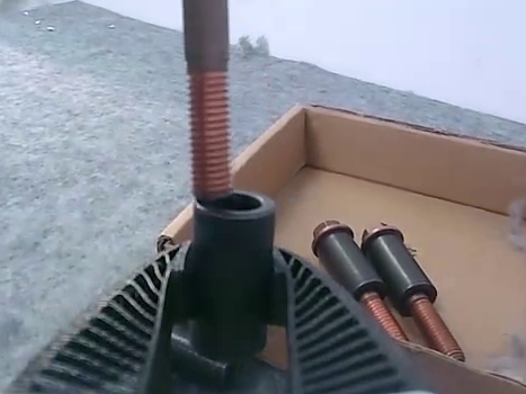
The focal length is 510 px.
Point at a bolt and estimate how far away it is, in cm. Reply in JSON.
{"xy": [412, 292], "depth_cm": 22.2}
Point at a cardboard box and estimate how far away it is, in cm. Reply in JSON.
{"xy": [519, 275], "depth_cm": 25.7}
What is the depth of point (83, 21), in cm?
62.9
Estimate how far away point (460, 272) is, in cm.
25.7
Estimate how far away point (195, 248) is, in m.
0.114
